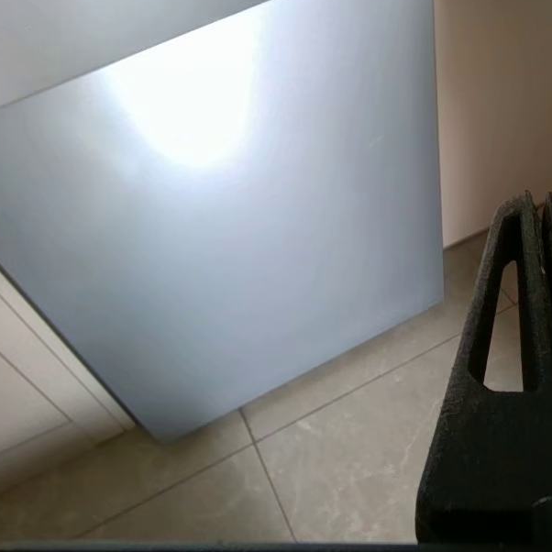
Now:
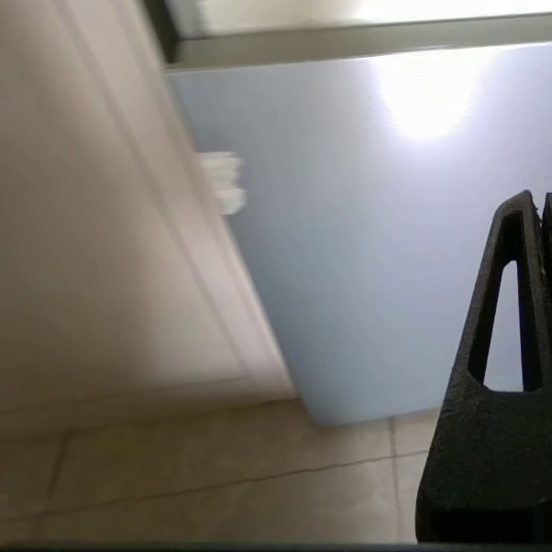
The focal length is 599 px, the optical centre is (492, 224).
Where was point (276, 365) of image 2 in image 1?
[98, 398]
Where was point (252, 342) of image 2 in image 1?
[62, 380]
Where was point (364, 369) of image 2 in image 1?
[193, 365]
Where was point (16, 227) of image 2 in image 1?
out of view
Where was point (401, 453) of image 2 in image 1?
[260, 437]
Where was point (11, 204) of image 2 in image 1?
out of view
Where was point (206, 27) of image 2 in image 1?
out of view
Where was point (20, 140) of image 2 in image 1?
out of view
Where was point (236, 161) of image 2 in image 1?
out of view
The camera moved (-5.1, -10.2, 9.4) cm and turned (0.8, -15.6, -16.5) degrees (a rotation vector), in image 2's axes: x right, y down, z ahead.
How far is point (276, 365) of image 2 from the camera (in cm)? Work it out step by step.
Same point in image 1: (98, 398)
Lens distortion: too large to triangulate
Estimated depth: about 106.9 cm
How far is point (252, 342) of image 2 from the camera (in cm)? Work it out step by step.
Same point in image 1: (62, 380)
Lens distortion: too large to triangulate
Estimated depth: about 101.0 cm
